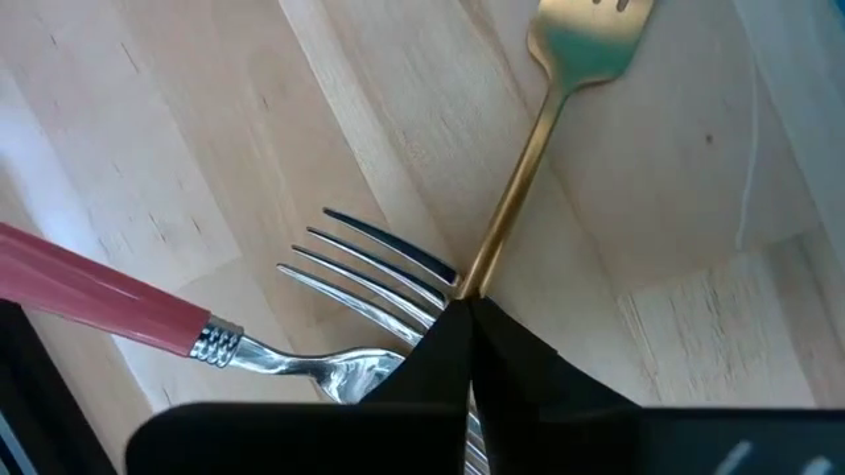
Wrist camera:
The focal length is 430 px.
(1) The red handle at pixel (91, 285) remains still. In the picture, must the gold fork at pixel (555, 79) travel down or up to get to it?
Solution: Down
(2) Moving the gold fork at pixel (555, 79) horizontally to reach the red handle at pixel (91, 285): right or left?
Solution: Left
